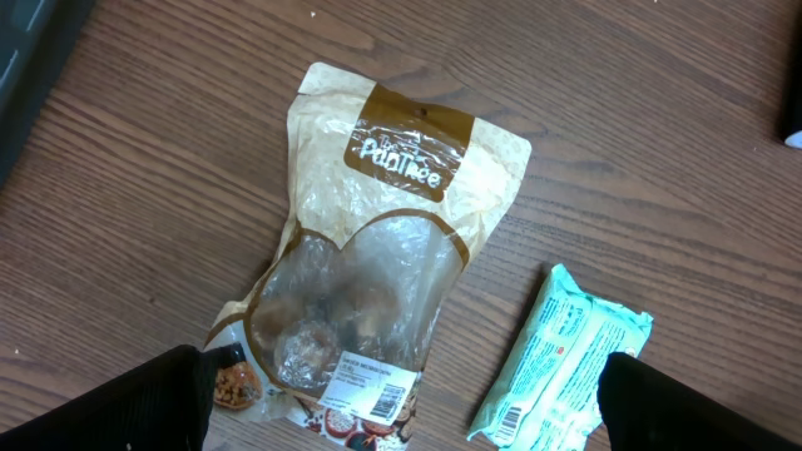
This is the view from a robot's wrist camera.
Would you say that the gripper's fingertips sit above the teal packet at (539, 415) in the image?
yes
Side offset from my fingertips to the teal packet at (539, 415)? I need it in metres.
right 0.089 metres
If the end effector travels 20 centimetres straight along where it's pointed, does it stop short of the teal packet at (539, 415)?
no
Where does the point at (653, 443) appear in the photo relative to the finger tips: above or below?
below
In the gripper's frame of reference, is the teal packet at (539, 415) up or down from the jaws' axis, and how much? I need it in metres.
down 0.154 metres
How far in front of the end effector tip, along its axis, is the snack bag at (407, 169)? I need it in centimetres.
17.2 centimetres
